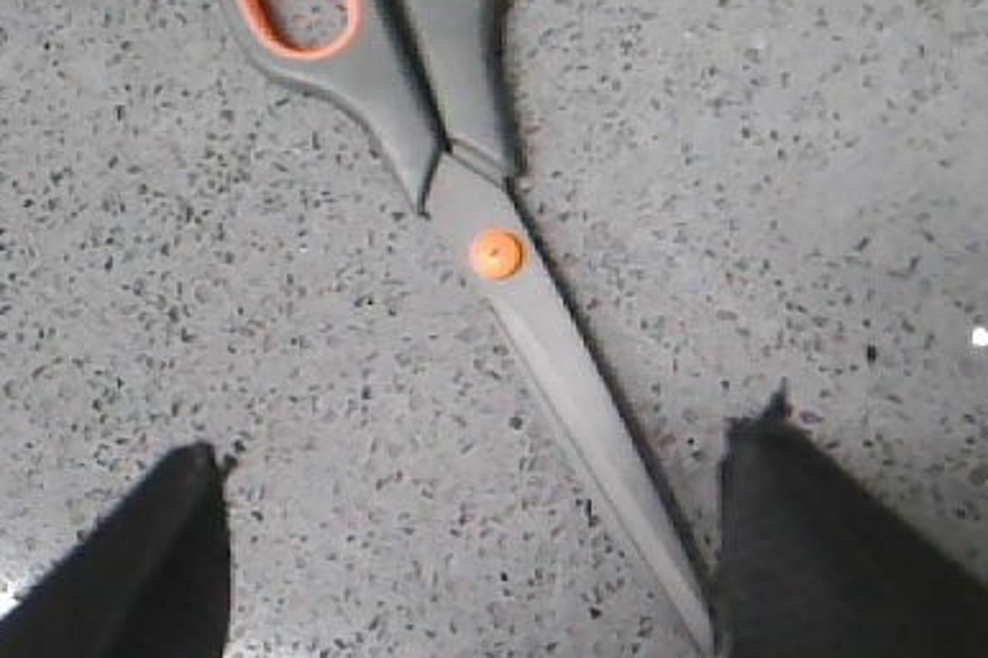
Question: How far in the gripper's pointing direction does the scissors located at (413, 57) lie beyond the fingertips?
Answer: About 0.156 m

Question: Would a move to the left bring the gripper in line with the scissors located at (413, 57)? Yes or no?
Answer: Yes

